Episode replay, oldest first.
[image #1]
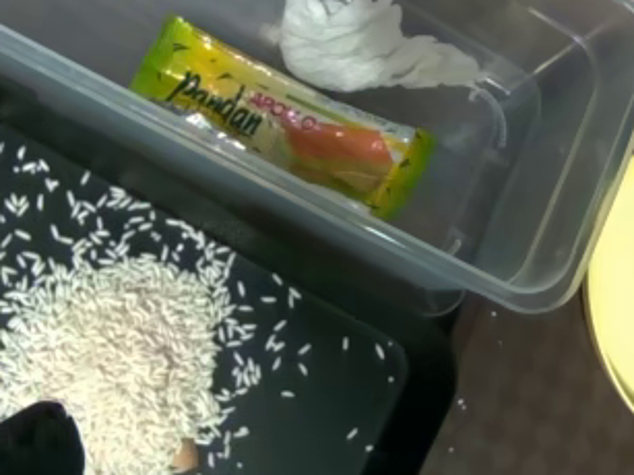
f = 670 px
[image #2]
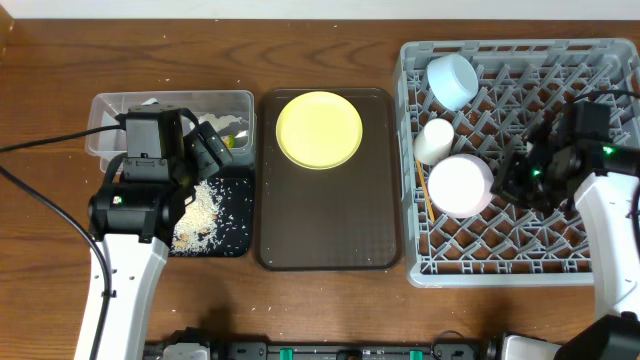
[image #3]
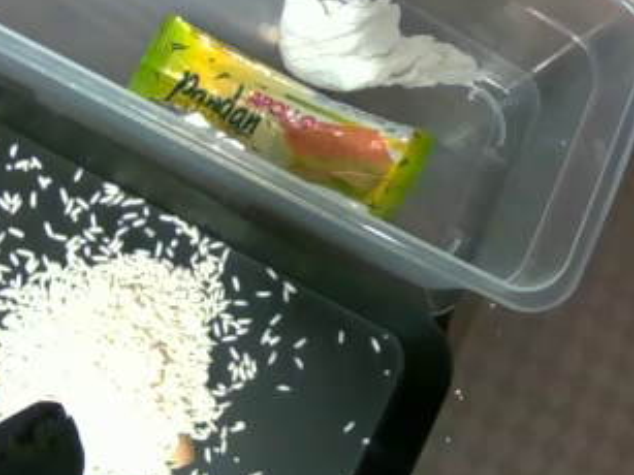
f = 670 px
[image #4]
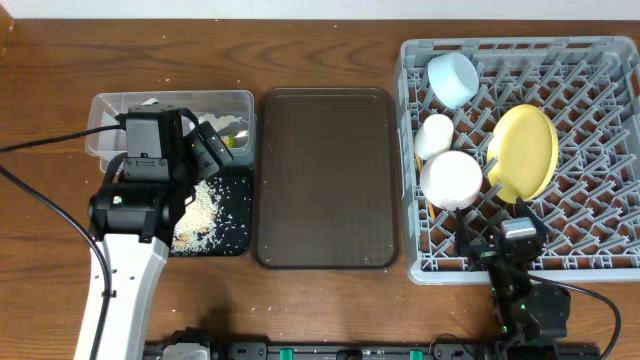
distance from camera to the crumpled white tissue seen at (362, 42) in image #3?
298 mm
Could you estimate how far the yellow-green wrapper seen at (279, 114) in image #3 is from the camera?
309 mm
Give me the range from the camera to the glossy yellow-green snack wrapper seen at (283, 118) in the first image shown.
309 mm
